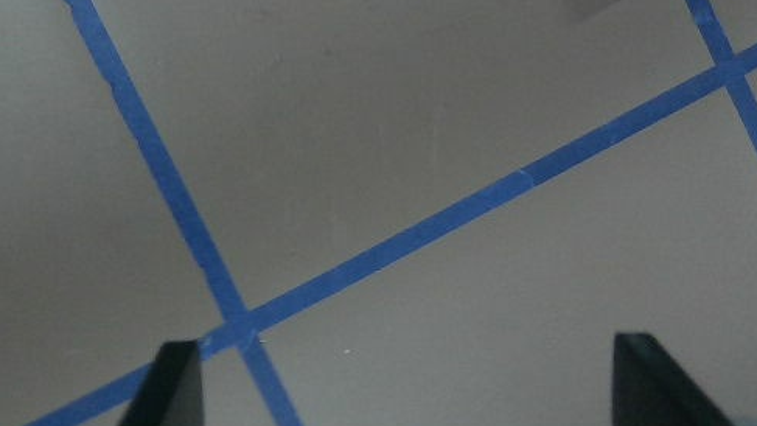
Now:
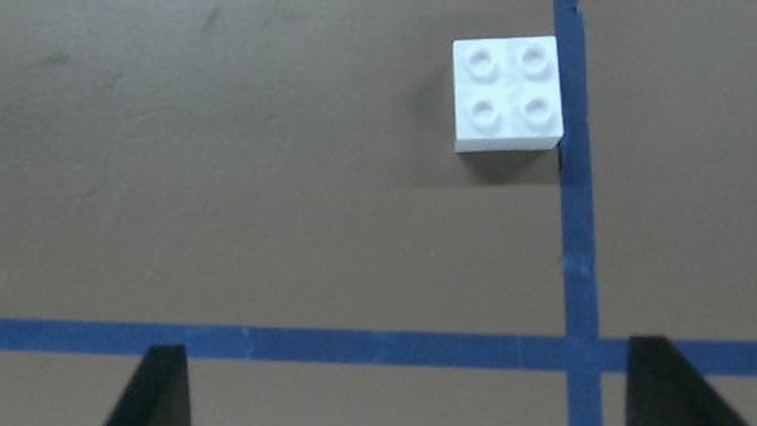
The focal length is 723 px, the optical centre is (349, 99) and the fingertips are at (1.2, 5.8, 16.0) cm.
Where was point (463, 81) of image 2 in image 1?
out of view
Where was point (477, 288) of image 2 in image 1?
[651, 64]
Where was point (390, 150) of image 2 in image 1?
[552, 3]
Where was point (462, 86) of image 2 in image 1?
out of view
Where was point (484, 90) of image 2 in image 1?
out of view
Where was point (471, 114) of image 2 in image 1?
out of view
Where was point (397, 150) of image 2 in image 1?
[556, 1]
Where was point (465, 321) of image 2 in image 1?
[653, 88]
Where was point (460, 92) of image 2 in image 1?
out of view
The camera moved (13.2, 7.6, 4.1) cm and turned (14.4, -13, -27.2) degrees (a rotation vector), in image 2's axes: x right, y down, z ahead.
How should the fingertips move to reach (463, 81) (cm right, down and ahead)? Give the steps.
In image 1: out of view, so can't triangulate
Estimated depth ~ 22.3 cm
Right of the camera = (x - centre x) * depth / focal length = (463 - 349) * 22.3 / 723 = 3.5 cm
Down from the camera = (y - centre y) * depth / focal length = (81 - 99) * 22.3 / 723 = -0.6 cm
Offset = (right, down, depth) - fingertips = (3.5, -0.6, 22.3) - (1.2, 5.8, 16.0) = (2.3, -6.4, 6.3) cm
Between the fingers? no
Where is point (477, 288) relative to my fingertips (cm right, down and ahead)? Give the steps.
In image 1: (651, 64)
Lens distortion: small
Without the rotation = (651, 64) rotated by (-14.4, 13, 27.2) degrees = (815, 464)
Parallax in x = 815 - 477 = 338 px
Pixels from centre = 815 - 349 = 466 px
Depth = (focal length * move right - pixels from centre * move ahead) / parallax = (723 * 13.2 - 466 * 4.1) / 338 = (9543.6 - 1910.6) / 338 = 7633 / 338 = 22.6 cm
Right of the camera = (x - centre x) * depth / focal length = (477 - 349) * 22.6 / 723 = 4.0 cm
Down from the camera = (y - centre y) * depth / focal length = (288 - 99) * 22.6 / 723 = 5.9 cm
Offset = (right, down, depth) - fingertips = (4.0, 5.9, 22.6) - (1.2, 5.8, 16.0) = (2.8, 0.1, 6.6) cm
Between the fingers? no
